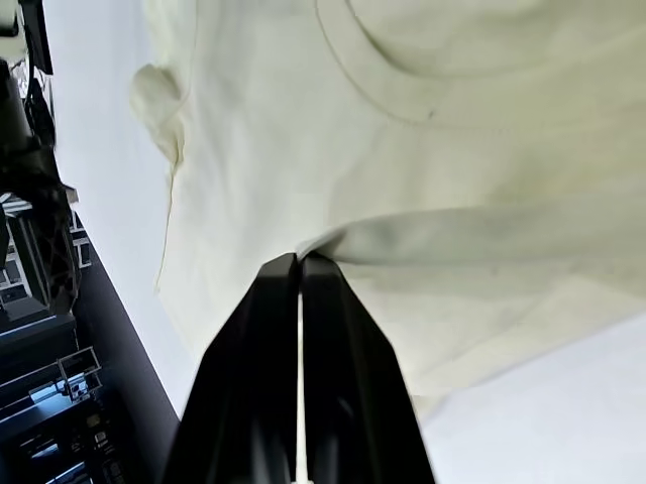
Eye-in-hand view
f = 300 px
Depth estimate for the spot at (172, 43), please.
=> 232 mm.
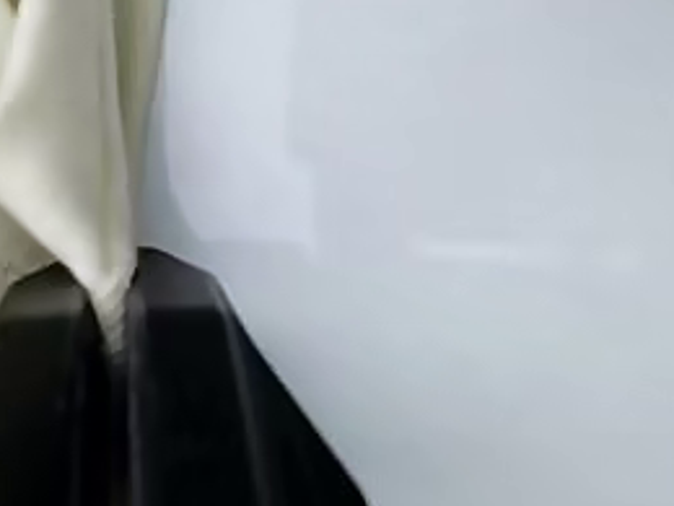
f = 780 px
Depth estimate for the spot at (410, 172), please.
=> 98 mm.
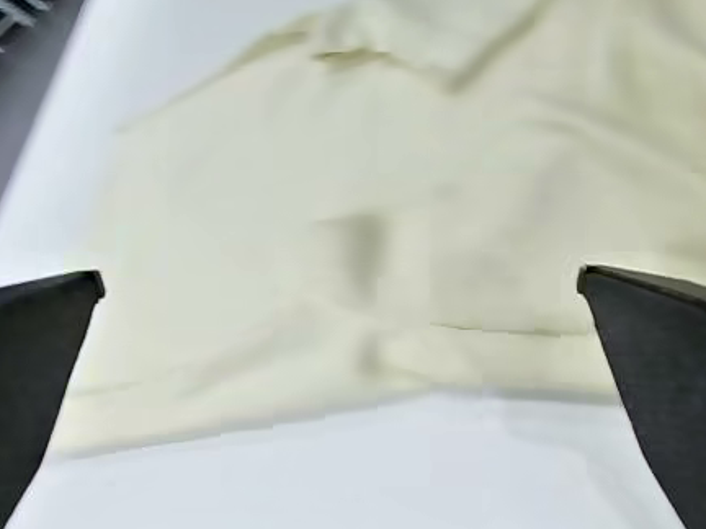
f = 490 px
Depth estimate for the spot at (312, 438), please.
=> 221 mm.
